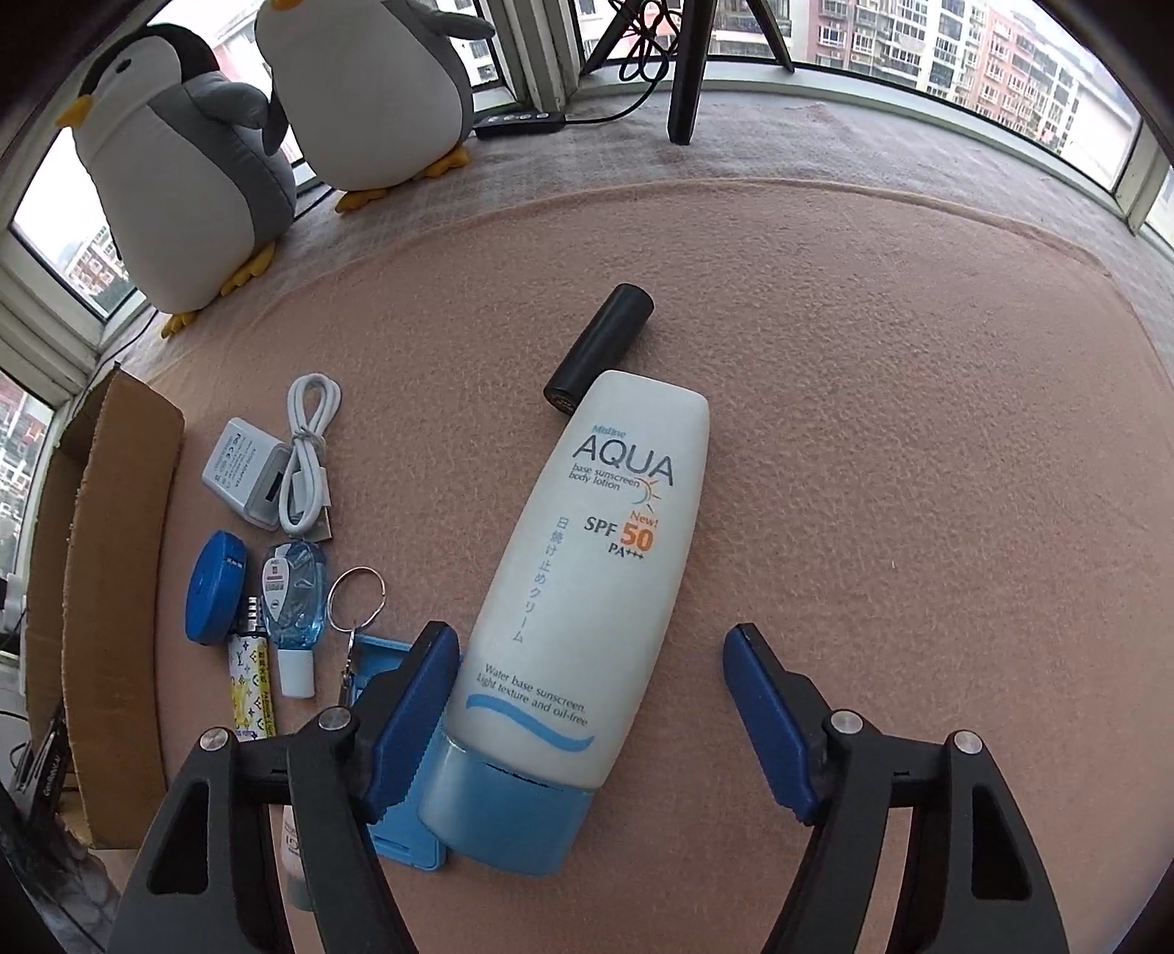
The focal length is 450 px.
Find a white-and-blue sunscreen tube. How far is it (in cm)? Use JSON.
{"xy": [569, 634], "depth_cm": 10.0}
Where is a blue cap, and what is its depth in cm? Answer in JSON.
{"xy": [503, 820], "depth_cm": 8.6}
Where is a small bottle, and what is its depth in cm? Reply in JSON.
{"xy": [295, 568], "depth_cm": 13.2}
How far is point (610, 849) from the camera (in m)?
0.105
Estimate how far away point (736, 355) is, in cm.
15.1
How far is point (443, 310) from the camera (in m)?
0.180
